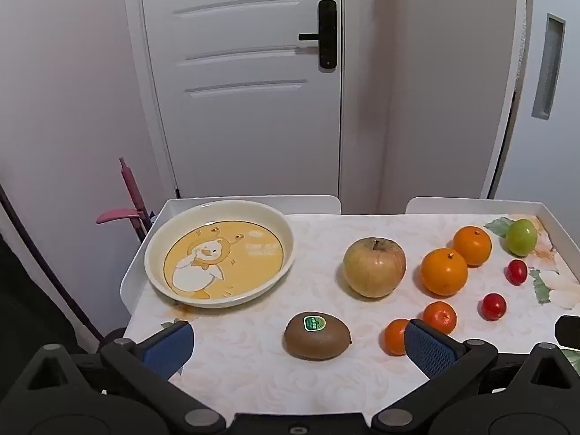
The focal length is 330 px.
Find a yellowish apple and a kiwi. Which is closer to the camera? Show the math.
Yellowish apple: at (375, 267), depth ≈ 34.2 cm
Kiwi: at (317, 336), depth ≈ 30.3 cm
Compare the depths: 30.3 < 34.2
Closer: kiwi
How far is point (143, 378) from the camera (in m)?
0.072
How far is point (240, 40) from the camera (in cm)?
103.4
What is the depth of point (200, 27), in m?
0.990
